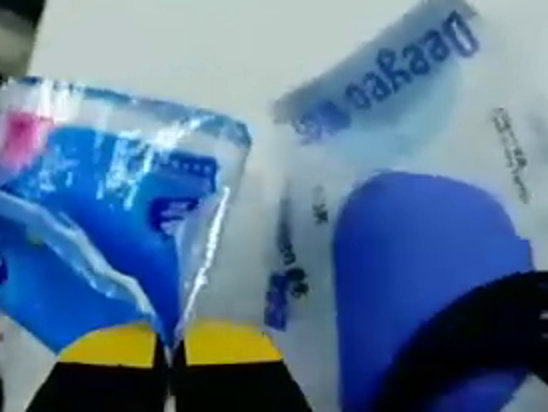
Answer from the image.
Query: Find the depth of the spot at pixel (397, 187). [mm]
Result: 155 mm
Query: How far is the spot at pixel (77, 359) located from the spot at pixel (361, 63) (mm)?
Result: 139 mm
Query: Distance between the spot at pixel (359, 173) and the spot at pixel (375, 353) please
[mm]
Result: 70 mm
